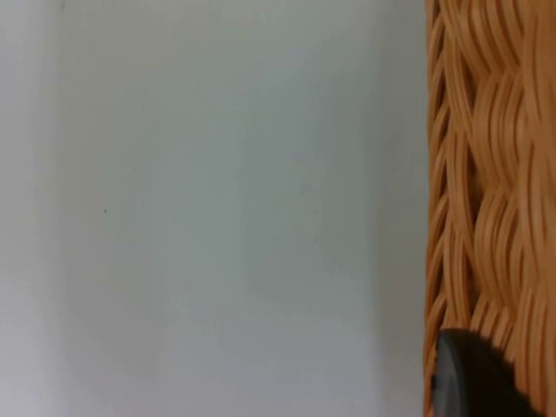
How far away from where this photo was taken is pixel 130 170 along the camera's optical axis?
0.274 metres

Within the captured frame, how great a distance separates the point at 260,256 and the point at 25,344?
0.120 metres

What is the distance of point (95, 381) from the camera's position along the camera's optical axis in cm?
25.8

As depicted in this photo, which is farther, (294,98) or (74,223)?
(294,98)

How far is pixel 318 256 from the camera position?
0.303 metres

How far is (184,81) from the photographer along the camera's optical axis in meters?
0.288

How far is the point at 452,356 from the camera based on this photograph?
0.408ft

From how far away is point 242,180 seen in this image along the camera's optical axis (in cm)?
29.3

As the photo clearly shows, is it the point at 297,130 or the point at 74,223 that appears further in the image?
the point at 297,130

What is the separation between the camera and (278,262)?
29.5cm

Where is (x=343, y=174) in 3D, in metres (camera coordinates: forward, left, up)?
(0.313, -0.038, 0.020)

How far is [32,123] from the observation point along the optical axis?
261 millimetres

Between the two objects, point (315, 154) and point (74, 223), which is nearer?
point (74, 223)

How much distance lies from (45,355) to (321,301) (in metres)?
0.142

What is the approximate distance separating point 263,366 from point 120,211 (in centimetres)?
11.0

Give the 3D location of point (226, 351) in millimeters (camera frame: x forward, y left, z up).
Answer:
(280, 27, -75)

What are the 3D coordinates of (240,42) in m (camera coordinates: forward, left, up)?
(0.301, 0.021, 0.092)

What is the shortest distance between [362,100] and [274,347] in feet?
0.501

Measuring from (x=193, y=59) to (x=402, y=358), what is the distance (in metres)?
0.206

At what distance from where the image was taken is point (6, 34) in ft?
0.858
